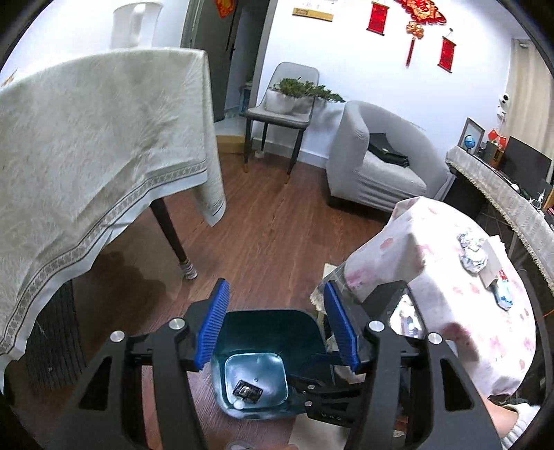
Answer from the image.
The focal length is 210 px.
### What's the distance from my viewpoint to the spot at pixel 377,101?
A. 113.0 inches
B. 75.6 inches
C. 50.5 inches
C

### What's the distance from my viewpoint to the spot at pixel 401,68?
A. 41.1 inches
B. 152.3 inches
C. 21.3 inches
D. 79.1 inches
A

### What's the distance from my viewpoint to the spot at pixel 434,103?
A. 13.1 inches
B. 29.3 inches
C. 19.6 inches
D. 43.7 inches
D

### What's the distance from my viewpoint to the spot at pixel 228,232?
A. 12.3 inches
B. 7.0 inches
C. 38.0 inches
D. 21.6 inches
C

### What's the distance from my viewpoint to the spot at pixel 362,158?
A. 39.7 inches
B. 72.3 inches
A

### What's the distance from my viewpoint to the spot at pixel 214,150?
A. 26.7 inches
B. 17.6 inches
B

